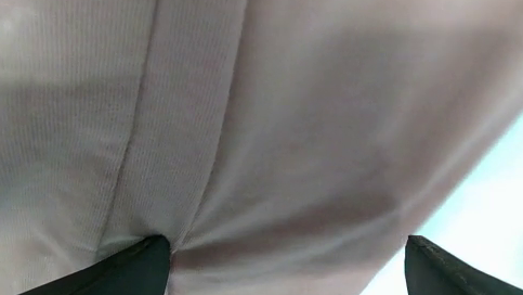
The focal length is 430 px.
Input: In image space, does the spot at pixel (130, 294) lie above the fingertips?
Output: no
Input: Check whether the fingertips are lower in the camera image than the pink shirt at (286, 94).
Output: yes
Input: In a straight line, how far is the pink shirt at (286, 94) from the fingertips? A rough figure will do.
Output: 0.06 meters
